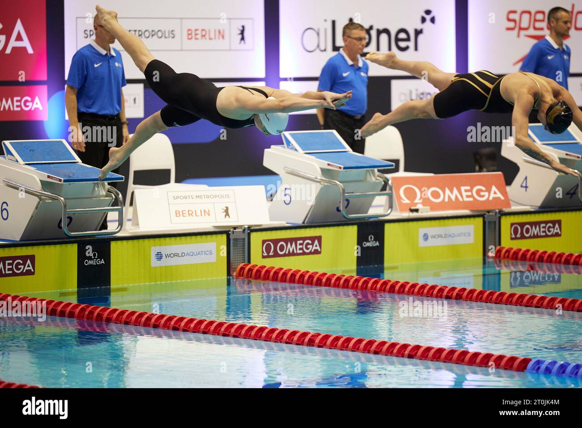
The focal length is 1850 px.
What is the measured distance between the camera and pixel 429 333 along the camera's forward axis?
12734 mm

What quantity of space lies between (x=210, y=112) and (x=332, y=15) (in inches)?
462

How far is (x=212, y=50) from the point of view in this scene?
22.6m

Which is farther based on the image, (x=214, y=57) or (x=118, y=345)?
(x=214, y=57)

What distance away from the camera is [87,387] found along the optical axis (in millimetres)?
9836

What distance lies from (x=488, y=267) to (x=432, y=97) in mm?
3281

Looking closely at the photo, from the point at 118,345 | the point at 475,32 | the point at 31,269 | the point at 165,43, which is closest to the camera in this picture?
the point at 118,345

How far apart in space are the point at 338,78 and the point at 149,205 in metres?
3.49

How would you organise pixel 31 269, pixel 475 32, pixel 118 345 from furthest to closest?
pixel 475 32 → pixel 31 269 → pixel 118 345

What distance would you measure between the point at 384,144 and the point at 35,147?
581cm

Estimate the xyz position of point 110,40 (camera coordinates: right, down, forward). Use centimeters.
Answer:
(-161, -155, 1653)

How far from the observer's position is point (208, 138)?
23203mm

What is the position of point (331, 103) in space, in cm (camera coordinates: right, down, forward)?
(25, -67, 1127)

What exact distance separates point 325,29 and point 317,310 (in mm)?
9982

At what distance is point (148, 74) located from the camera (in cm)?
1301

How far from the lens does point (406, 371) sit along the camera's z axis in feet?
35.4

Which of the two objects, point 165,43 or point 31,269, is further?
point 165,43

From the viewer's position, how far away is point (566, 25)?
20266 millimetres

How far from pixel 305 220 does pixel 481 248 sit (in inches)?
102

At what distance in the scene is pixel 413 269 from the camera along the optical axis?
60.4ft

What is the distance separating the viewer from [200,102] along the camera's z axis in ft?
41.3

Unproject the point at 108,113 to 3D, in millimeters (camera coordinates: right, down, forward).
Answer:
(-1665, -915, 16844)

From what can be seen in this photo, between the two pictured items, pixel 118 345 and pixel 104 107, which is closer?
pixel 118 345
